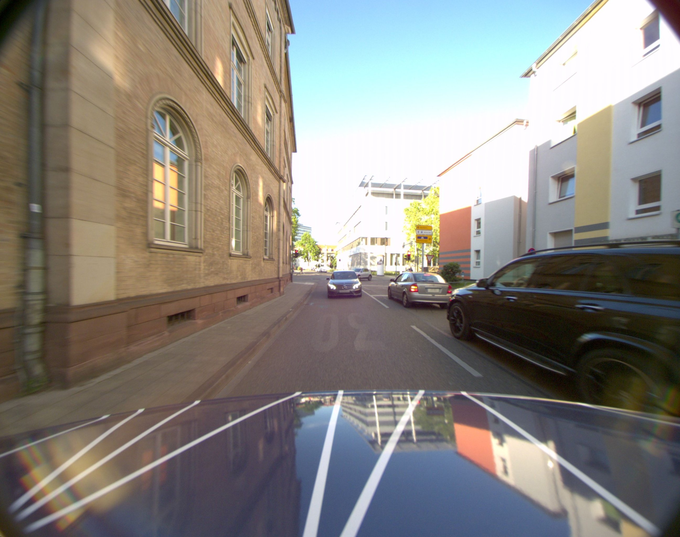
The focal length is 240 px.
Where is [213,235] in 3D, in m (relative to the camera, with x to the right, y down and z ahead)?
(-3.23, -0.91, 6.05)

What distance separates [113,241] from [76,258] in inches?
24.9

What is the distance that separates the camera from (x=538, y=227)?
40.8 feet

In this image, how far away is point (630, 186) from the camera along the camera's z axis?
8.70 metres

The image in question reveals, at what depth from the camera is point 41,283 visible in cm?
272

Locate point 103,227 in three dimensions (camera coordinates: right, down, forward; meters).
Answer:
(-3.21, -0.58, 3.22)

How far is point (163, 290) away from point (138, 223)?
1.26 metres

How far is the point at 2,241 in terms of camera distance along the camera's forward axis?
2.54 metres

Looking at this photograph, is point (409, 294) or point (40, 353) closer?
point (40, 353)

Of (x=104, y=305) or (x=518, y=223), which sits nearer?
(x=104, y=305)

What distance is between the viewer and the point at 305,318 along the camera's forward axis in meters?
8.21

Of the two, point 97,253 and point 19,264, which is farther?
point 97,253

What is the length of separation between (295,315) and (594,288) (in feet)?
25.5

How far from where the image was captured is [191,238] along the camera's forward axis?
17.3ft

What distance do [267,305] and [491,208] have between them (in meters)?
19.4

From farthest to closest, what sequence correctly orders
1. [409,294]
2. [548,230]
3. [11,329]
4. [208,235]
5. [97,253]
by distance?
[548,230], [409,294], [208,235], [97,253], [11,329]

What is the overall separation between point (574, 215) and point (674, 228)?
564cm

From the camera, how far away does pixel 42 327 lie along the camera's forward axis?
2.71 m

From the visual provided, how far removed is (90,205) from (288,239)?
17.4m

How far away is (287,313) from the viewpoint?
27.9 ft

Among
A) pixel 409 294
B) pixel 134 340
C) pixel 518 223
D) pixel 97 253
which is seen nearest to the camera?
pixel 97 253

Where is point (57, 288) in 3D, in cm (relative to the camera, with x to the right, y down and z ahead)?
(-324, 20, 272)

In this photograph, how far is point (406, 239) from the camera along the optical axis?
46.9 m
